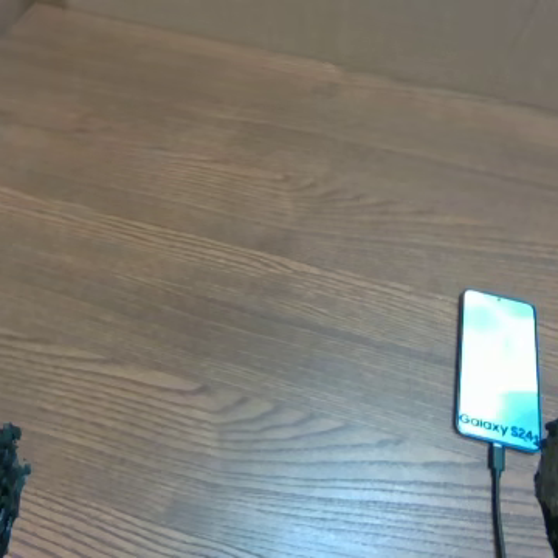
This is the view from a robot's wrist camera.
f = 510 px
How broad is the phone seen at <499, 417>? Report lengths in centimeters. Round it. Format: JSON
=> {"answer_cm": 8}
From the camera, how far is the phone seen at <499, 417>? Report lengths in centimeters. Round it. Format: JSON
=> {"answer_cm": 45}
